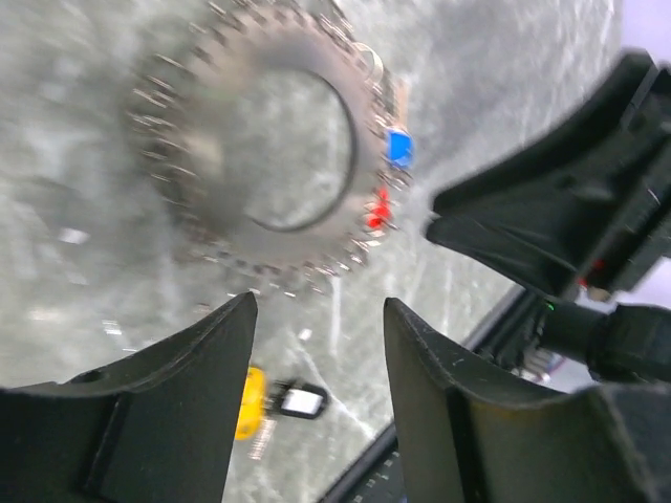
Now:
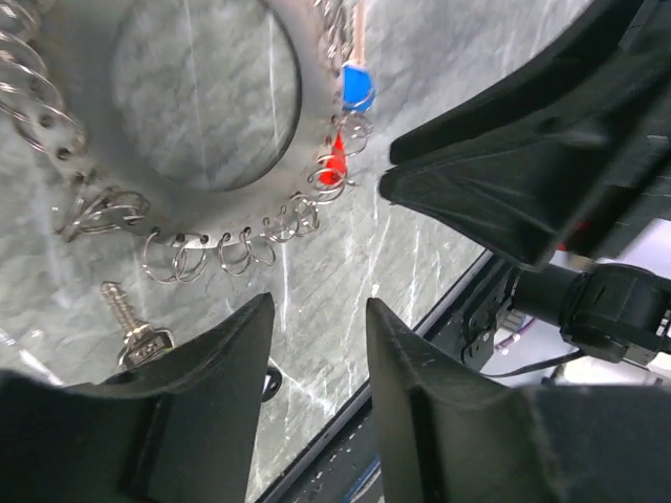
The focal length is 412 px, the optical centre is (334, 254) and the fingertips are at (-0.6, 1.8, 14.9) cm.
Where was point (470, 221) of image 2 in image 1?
[501, 260]
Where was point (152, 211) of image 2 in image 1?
[237, 245]
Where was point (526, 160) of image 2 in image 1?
[548, 210]
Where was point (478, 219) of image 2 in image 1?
[508, 258]
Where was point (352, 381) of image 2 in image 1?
[390, 408]
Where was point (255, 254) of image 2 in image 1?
[312, 285]
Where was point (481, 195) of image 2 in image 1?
[511, 238]
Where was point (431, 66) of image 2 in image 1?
[460, 129]
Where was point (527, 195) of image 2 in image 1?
[551, 238]
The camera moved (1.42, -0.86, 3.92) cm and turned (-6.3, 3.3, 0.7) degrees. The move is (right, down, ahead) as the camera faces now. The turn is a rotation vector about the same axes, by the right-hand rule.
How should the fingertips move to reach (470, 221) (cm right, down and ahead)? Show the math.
In image 1: (501, 260)
Lens distortion: small
Without the rotation = (501, 260) rotated by (6.3, -3.3, -0.7) degrees = (474, 213)
Parallax in y = 213 - 221 = -8 px, too small to triangulate
Depth ≈ 18.8 cm
Right of the camera = (x - centre x) × depth / focal length = (470 - 334) × 18.8 / 412 = 6.2 cm
Down from the camera = (y - centre y) × depth / focal length = (221 - 254) × 18.8 / 412 = -1.5 cm
From the fingertips = (right, down, depth) - fingertips = (6.2, -1.5, 18.8) - (-0.6, 1.8, 14.9) = (6.8, -3.3, 3.9) cm
Between the fingers? no
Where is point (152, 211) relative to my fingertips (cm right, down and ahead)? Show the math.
In image 1: (237, 245)
Lens distortion: small
Without the rotation = (237, 245) rotated by (6.3, -3.3, -0.7) degrees = (210, 200)
Parallax in x = 210 - 152 = 58 px
Pixels from centre = 210 - 334 = -124 px
Depth = (focal length × move right - pixels from centre × move ahead) / parallax = (412 × 1.42 - (-124) × 3.92) / 58 = (585.04 - (-486.08)) / 58 = 1071.12 / 58 = 18.5 cm
Right of the camera = (x - centre x) × depth / focal length = (152 - 334) × 18.5 / 412 = -8.2 cm
Down from the camera = (y - centre y) × depth / focal length = (211 - 254) × 18.5 / 412 = -1.9 cm
From the fingertips = (right, down, depth) - fingertips = (-8.2, -1.9, 18.5) - (-0.6, 1.8, 14.9) = (-7.6, -3.7, 3.6) cm
Between the fingers? no
